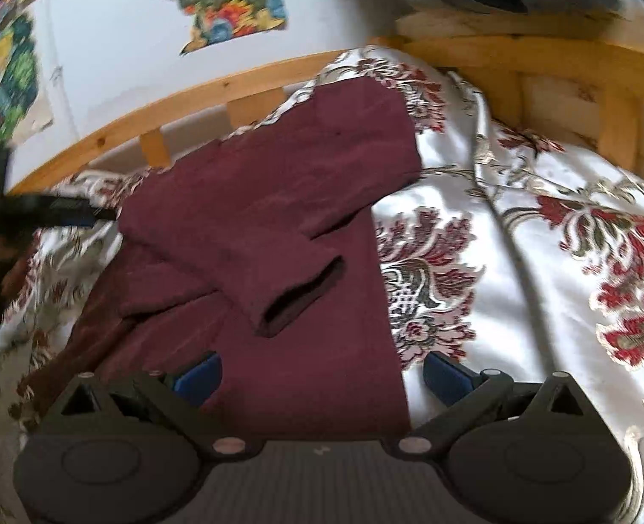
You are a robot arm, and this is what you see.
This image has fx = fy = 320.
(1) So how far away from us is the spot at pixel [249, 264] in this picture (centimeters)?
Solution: It's 27.0 cm away.
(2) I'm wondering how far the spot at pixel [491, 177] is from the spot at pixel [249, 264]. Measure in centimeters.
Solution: Roughly 24.1 cm.
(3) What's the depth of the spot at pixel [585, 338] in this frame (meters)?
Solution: Its depth is about 0.112 m.
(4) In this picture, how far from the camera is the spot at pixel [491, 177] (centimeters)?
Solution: That's 26.5 cm.
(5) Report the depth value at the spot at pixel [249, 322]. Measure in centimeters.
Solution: Depth: 23.3 cm.
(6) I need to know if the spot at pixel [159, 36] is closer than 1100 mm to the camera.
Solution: yes
